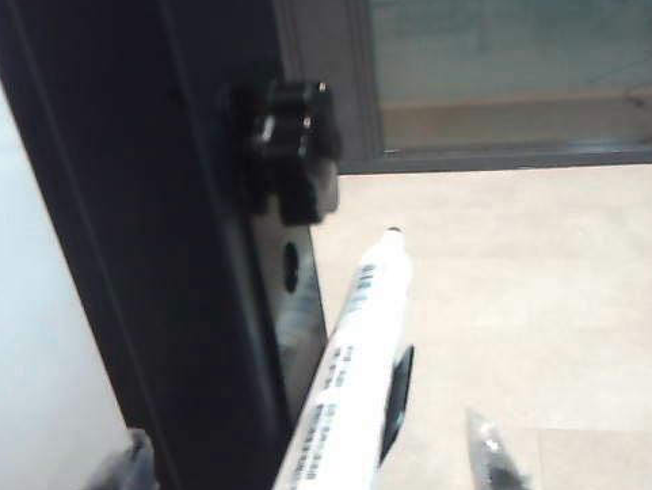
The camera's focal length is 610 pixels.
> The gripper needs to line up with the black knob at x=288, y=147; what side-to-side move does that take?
Left by 0.3 cm
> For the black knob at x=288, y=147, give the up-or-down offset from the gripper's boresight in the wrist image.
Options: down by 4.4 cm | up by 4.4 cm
up by 4.4 cm
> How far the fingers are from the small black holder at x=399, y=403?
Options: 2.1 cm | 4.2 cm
2.1 cm
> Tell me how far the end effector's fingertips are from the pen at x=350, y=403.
1.2 cm
